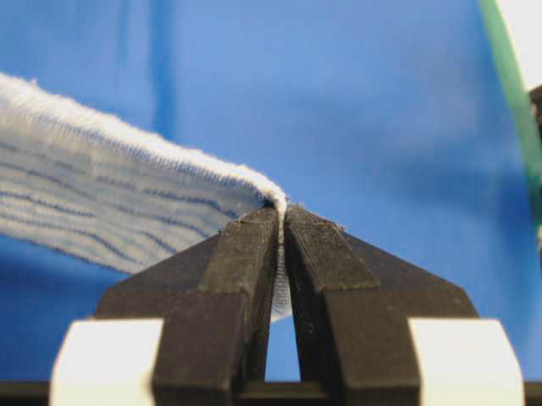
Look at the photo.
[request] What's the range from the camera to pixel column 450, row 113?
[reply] Roughly 0.381 m.
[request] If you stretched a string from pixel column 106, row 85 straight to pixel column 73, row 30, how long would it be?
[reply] Roughly 0.042 m.
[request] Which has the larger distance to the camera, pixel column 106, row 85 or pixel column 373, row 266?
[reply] Pixel column 106, row 85.
